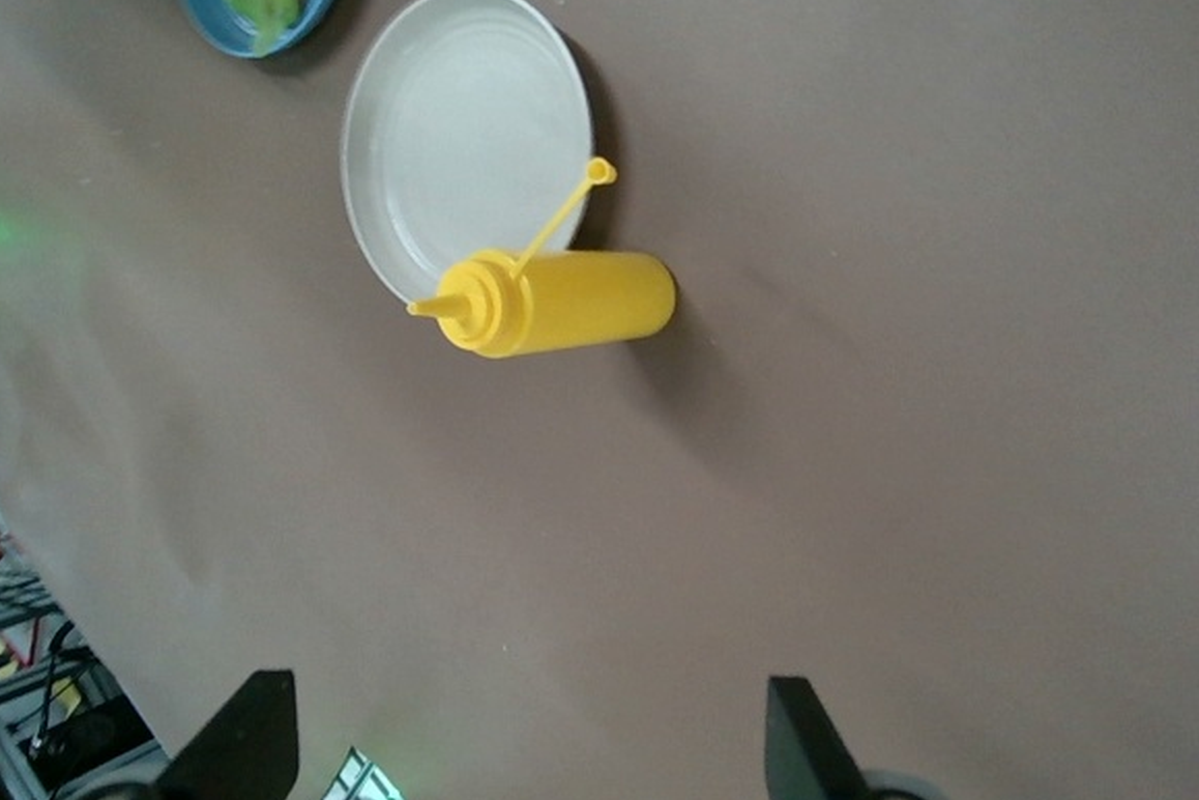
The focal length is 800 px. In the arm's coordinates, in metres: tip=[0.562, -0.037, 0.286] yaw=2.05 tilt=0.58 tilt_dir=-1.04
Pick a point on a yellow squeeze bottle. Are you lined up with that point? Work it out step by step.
Yellow squeeze bottle: at (500, 303)
Where the gripper would land: (874, 449)
Offset right in the picture ≈ -0.115 m
Offset up in the picture ≈ 0.076 m
Picture right, in the arm's axes = (cos(yaw), sin(yaw)) = (cos(2.05), sin(2.05)) = (-0.461, 0.887)
Picture up, in the arm's axes = (-sin(yaw), cos(yaw)) = (-0.887, -0.461)
Move = offset right · picture right + offset up · picture up = -0.115 · (-0.461, 0.887) + 0.076 · (-0.887, -0.461) = (-0.014, -0.137) m
Goal = tip + move = (0.562, -0.037) + (-0.014, -0.137) = (0.548, -0.174) m
Distance to move = √((-0.014)² + (-0.137)²) = 0.138 m
Lined up (within 0.02 m)? 0.138 ≥ 0.02, so no
